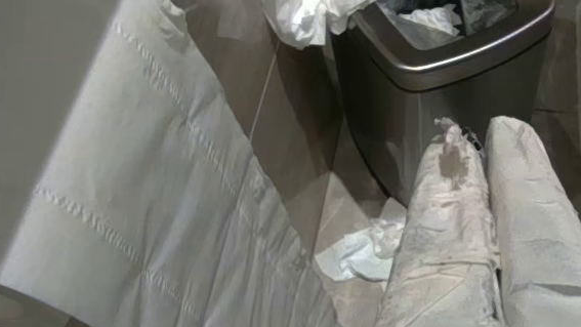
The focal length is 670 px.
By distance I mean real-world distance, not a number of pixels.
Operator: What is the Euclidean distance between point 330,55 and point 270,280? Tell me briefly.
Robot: Around 0.469 metres.
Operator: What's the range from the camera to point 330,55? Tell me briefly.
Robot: Somewhere near 0.758 metres.
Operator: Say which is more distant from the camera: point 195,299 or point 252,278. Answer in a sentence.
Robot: Point 252,278 is further away.
